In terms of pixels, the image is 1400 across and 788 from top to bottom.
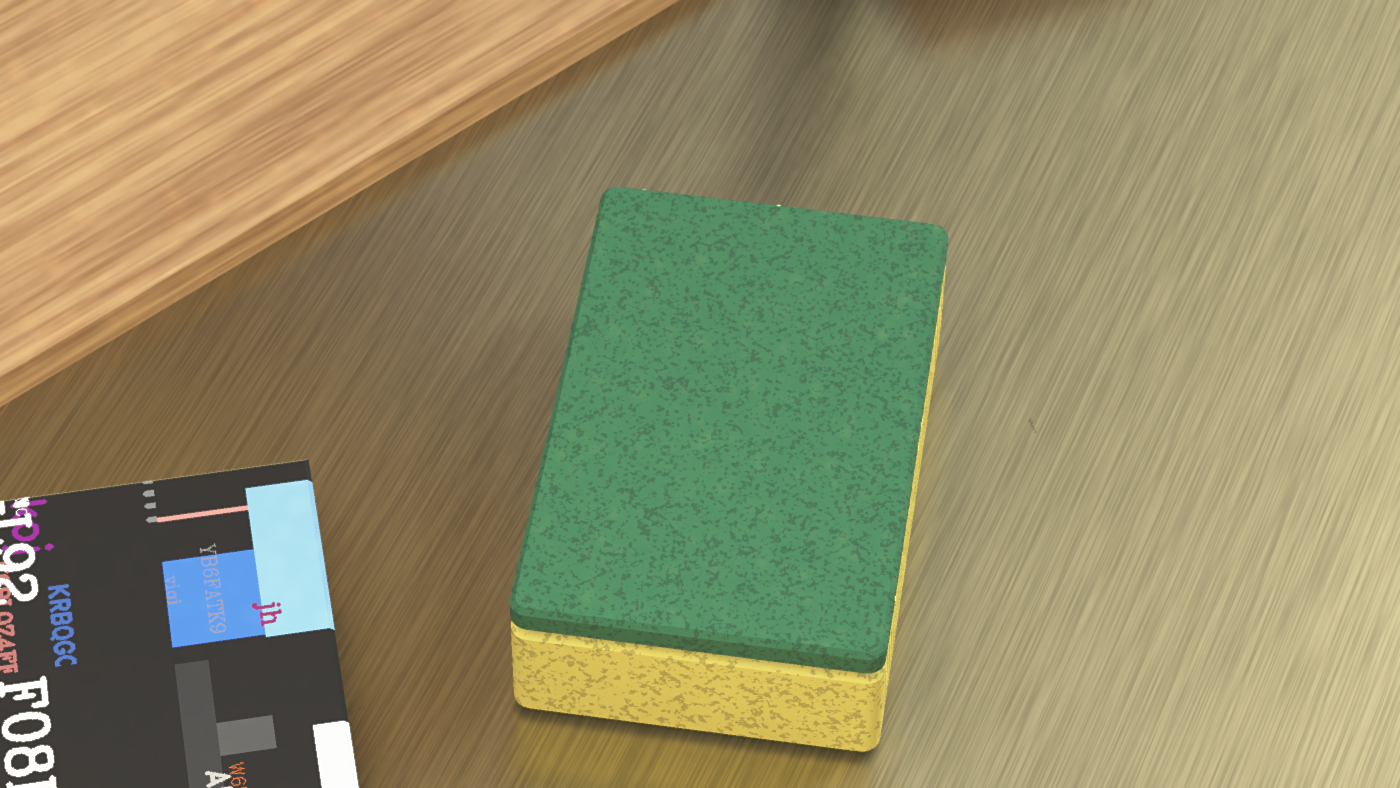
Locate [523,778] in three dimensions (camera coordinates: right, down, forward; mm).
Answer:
(-31, 67, 684)

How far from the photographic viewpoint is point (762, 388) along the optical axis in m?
0.701

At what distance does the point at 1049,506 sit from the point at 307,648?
144 millimetres

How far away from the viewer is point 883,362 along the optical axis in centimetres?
70.5

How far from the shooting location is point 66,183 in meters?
0.761

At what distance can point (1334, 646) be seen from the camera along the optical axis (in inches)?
27.70

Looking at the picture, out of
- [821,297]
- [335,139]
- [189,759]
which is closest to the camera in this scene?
[189,759]

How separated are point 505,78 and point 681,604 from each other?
0.153 meters

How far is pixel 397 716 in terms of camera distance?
0.692 metres

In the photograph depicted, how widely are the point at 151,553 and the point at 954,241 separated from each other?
17.7cm

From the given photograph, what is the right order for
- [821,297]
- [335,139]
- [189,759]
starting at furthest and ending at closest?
[335,139], [821,297], [189,759]

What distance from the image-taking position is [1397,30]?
80.2cm

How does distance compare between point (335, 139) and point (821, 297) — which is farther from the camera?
point (335, 139)

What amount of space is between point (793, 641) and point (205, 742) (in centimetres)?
10.0

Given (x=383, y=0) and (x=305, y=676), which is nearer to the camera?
(x=305, y=676)

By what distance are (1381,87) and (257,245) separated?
0.749ft

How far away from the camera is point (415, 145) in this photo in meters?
0.774

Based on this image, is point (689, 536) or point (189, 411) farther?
point (189, 411)

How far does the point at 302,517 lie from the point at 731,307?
8.8 cm

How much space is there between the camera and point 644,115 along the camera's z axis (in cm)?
78.5

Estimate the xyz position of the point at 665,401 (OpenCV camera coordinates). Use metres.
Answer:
(-0.006, 0.001, 0.699)

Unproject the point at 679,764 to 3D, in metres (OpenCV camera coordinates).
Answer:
(-0.004, 0.065, 0.686)

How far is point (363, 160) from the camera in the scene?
766 millimetres
